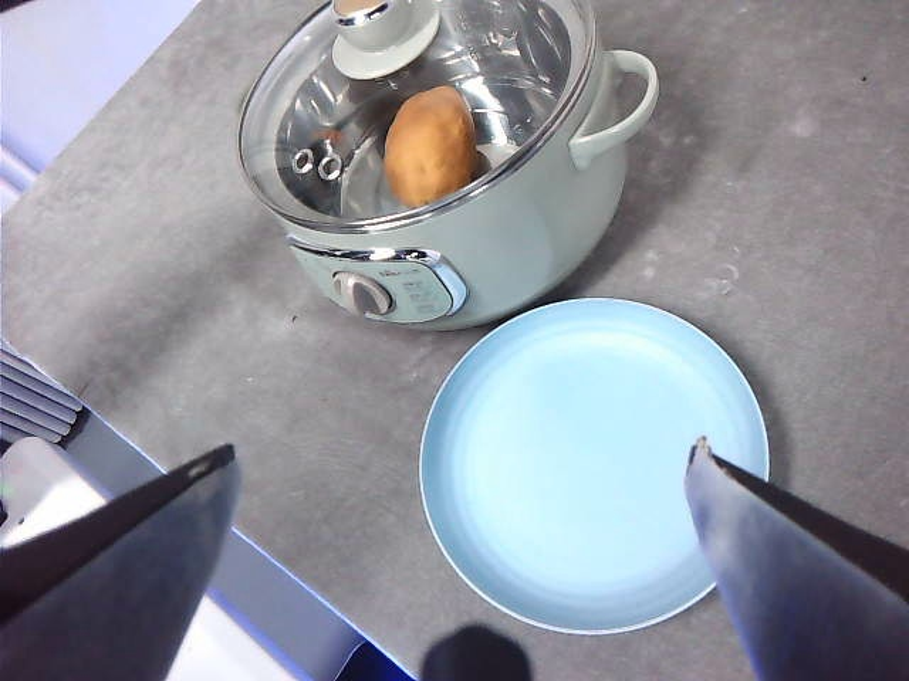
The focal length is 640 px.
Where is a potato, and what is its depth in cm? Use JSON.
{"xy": [431, 142], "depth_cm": 42.4}
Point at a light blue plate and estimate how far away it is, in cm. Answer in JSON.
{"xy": [565, 422], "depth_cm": 40.6}
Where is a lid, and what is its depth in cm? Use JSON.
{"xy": [516, 57], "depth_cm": 46.2}
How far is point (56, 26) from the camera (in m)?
1.197
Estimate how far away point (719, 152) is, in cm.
46.9
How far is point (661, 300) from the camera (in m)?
0.430
